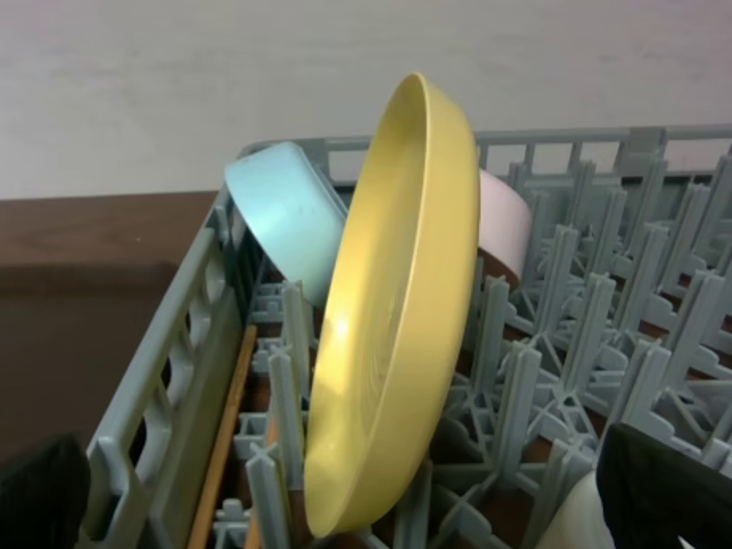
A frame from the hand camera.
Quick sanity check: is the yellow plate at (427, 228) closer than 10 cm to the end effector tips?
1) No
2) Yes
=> 2) Yes
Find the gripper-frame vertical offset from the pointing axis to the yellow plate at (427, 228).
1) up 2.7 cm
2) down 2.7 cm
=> 1) up 2.7 cm
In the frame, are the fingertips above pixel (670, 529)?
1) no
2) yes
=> 2) yes
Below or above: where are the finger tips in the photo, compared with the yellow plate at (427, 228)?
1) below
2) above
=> 1) below
